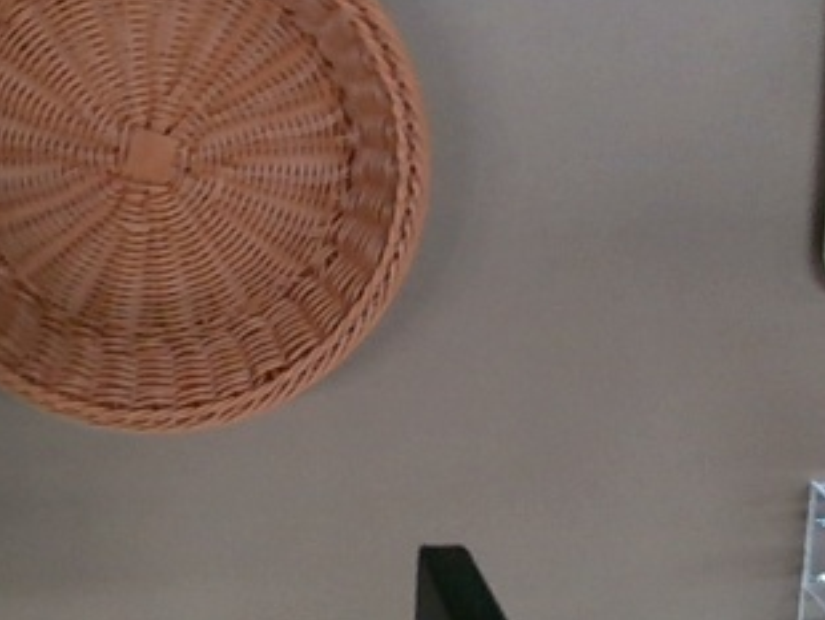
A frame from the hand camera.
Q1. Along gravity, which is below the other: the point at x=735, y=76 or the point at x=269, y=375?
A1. the point at x=735, y=76

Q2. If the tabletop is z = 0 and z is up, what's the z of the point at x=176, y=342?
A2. 1.9 cm

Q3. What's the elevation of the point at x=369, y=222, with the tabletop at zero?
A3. 3.5 cm

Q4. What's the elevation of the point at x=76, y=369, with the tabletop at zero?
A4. 3.6 cm

